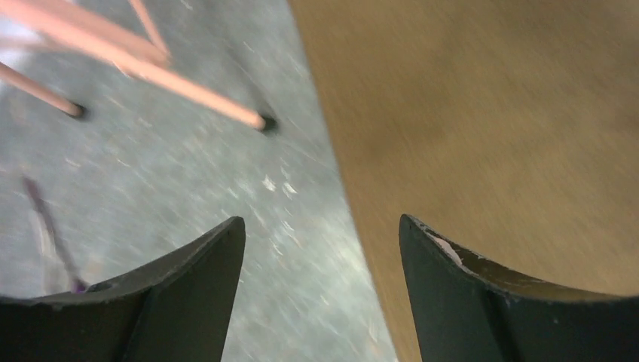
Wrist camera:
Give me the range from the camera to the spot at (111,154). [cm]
41.0
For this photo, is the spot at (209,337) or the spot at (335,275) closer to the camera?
spot at (209,337)
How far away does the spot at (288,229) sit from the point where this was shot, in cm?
36.4
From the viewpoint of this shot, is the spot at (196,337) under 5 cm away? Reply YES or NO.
NO.
